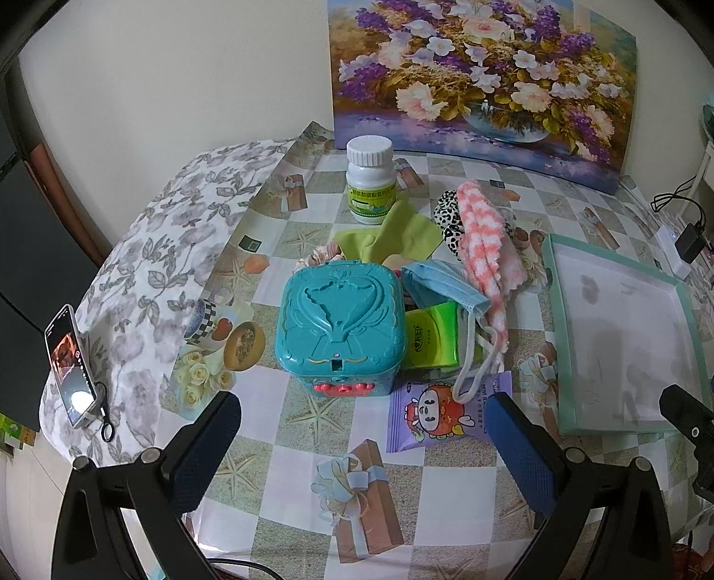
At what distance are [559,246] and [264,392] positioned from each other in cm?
37.7

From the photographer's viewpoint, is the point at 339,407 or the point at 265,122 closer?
the point at 339,407

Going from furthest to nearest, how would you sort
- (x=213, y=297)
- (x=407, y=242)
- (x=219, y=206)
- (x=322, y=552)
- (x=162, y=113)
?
(x=162, y=113) > (x=219, y=206) > (x=407, y=242) > (x=213, y=297) > (x=322, y=552)

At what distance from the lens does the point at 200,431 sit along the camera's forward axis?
0.07m

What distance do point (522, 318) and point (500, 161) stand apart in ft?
1.12

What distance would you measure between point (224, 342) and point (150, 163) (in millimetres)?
786

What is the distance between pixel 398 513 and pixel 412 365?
0.12 meters

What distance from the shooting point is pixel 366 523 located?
0.16 meters

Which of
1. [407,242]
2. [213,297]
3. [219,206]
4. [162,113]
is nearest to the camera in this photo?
[213,297]

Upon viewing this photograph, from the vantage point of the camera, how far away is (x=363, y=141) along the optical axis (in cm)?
29.5

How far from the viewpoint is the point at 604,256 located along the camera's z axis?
10.95 inches

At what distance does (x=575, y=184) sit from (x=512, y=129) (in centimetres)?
17.1

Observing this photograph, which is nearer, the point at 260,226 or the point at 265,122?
the point at 260,226

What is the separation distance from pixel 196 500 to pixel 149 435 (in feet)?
0.78

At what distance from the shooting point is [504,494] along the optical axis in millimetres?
163

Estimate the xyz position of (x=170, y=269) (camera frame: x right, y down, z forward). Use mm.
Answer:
(-266, -34, 348)

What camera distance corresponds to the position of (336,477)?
19.0 centimetres

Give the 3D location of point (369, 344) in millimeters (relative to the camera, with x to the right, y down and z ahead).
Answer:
(7, 32, 165)

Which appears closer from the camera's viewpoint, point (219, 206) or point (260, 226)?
point (260, 226)

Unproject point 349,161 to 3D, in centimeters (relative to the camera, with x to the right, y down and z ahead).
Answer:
(-0.9, -14.5, 30.2)

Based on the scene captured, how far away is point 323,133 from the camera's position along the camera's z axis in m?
0.54

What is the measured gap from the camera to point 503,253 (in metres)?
0.26

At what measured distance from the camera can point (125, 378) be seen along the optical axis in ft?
0.82
